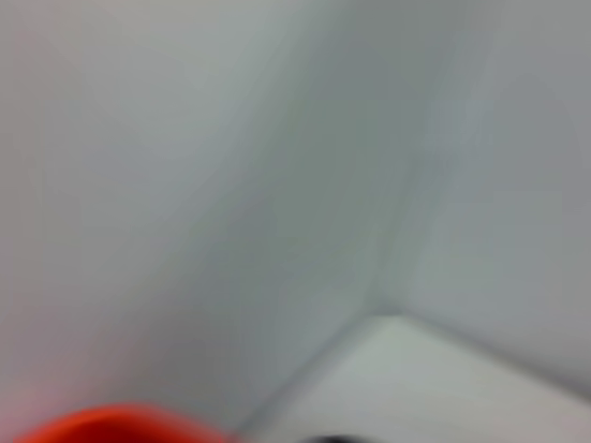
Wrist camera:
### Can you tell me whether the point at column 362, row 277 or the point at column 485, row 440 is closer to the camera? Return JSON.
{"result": "point at column 485, row 440"}

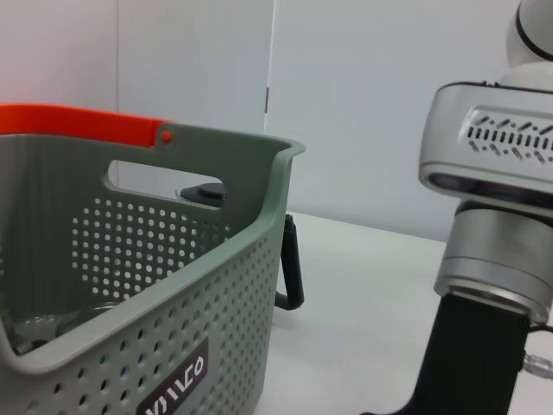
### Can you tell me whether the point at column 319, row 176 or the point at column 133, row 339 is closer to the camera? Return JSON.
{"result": "point at column 133, row 339"}

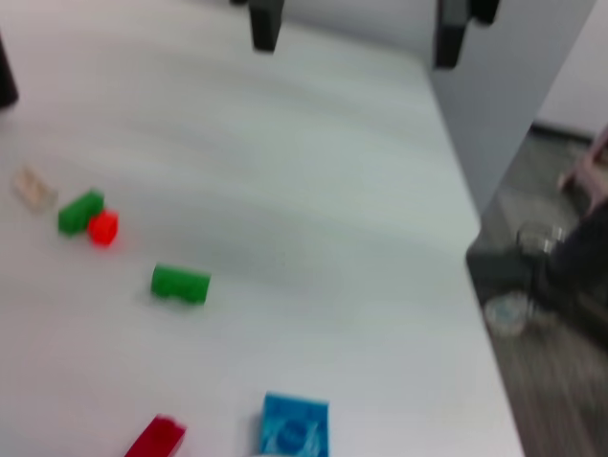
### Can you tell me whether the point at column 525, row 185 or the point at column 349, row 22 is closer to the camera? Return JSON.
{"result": "point at column 349, row 22"}

